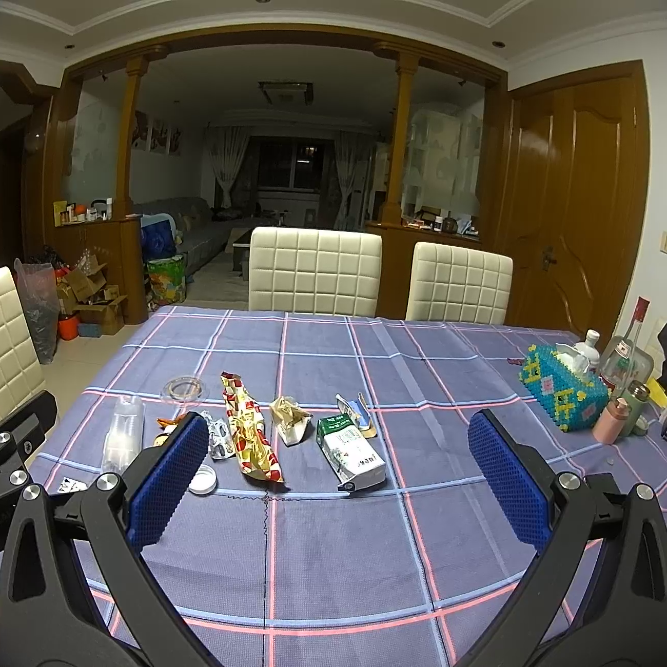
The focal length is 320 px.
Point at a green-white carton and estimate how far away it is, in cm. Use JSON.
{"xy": [351, 454], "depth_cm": 35.5}
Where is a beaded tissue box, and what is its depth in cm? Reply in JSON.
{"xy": [563, 393], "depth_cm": 47.3}
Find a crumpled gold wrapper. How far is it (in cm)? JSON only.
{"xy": [291, 418], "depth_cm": 41.8}
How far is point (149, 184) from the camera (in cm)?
339.2
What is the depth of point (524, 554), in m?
0.251
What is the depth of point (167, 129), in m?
3.448
